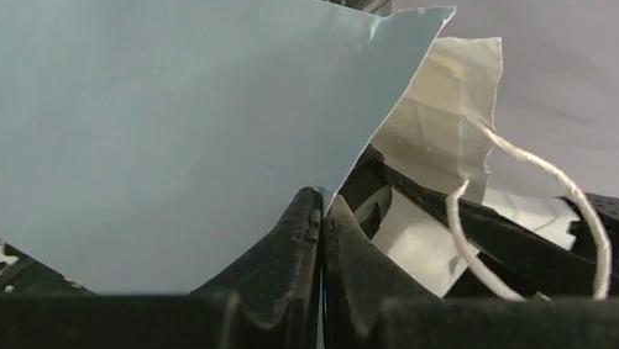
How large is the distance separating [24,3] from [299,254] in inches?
7.44

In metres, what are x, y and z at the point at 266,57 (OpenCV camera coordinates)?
(-0.014, -0.038, 0.170)

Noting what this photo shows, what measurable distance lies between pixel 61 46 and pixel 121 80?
1.42 inches

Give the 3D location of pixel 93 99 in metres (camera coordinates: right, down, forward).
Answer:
(-0.077, -0.027, 0.191)

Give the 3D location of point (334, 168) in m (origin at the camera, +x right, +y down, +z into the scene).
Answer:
(0.007, -0.002, 0.144)

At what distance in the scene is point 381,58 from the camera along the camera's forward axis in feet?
0.490

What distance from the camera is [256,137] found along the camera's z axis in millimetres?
163

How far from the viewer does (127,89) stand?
0.187m

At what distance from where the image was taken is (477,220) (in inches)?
9.40

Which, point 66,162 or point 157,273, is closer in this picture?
point 157,273

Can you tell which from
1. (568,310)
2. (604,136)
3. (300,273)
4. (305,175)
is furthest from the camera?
(604,136)

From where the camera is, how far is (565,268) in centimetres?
21.7

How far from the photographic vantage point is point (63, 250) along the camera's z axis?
176 mm

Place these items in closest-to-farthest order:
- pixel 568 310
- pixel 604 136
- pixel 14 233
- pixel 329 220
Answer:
pixel 568 310 < pixel 329 220 < pixel 14 233 < pixel 604 136

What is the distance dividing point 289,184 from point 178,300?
11.9cm

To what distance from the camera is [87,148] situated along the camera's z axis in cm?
18.5

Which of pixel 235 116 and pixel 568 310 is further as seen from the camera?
pixel 235 116

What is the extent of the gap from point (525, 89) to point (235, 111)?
59.7cm

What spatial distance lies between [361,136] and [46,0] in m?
0.152

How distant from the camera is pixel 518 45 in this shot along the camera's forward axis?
2.101ft

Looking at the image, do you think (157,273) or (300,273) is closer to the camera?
(300,273)

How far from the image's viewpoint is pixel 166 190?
171 millimetres

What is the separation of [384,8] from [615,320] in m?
0.727
